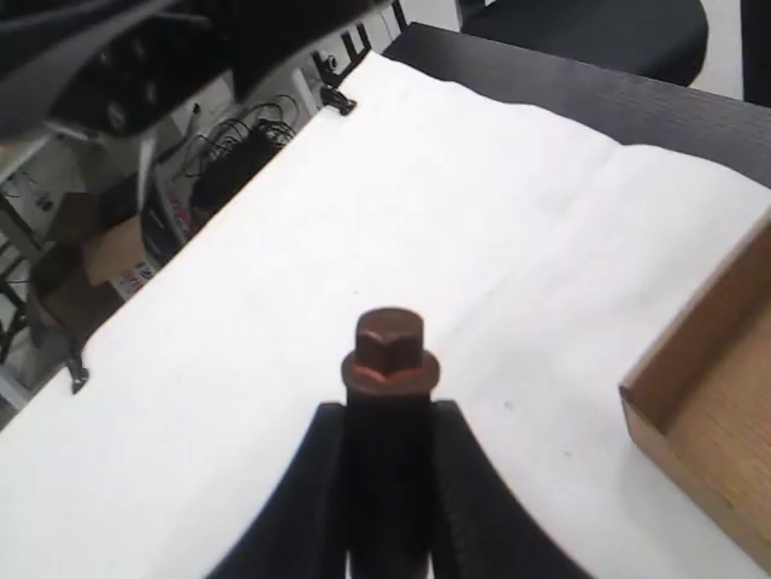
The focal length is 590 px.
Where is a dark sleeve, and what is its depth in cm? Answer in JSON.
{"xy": [388, 484], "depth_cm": 10.2}
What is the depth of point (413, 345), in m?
0.10
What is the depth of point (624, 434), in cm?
30.8
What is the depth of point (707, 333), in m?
0.30
